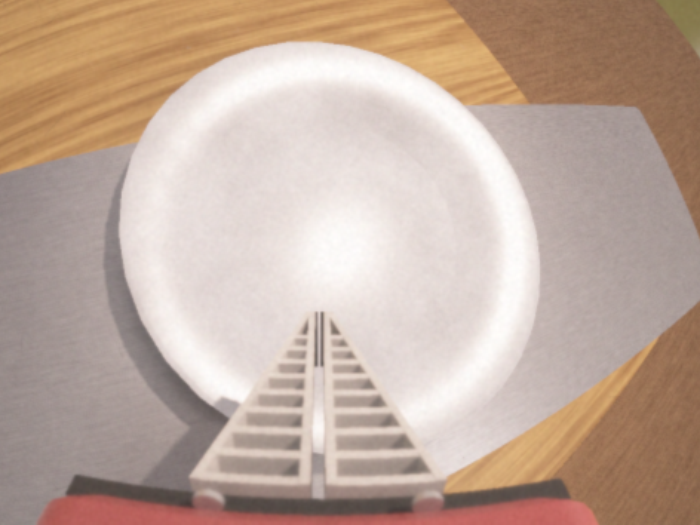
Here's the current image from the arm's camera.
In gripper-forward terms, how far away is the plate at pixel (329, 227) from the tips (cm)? 9.7cm more.
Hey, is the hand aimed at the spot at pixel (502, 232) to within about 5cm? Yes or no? no
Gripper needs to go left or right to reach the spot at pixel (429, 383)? Should be right.
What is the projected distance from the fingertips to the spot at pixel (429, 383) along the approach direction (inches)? Estimated 2.0in.
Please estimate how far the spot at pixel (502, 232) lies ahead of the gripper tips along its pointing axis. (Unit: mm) 114mm.
